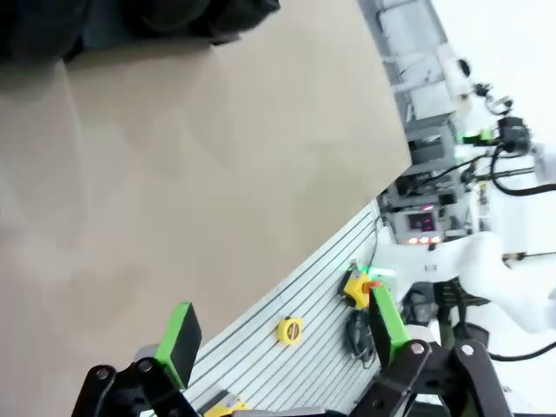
what is distance of pixel (335,21) to the camera Answer: 70.1 centimetres.
Estimate the distance from the camera to pixel (446,232). Answer: 261.5 centimetres.
Who is nearer to the camera, pixel (441,278) or pixel (434,95)? Answer: Pixel (441,278).
